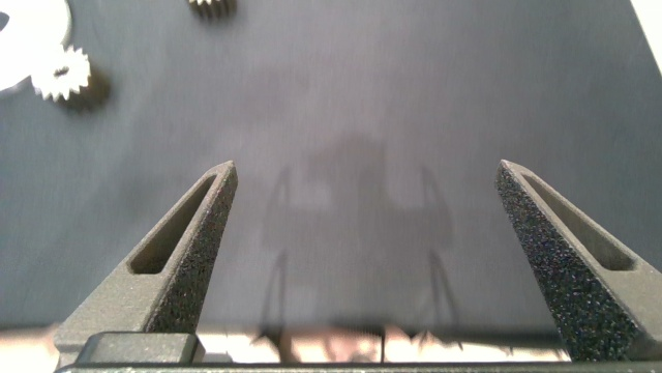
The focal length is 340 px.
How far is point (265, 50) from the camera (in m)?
0.287
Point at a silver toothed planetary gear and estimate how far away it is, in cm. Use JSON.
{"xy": [69, 83], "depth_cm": 24.7}
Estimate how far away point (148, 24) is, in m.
0.296
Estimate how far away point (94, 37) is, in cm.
29.1
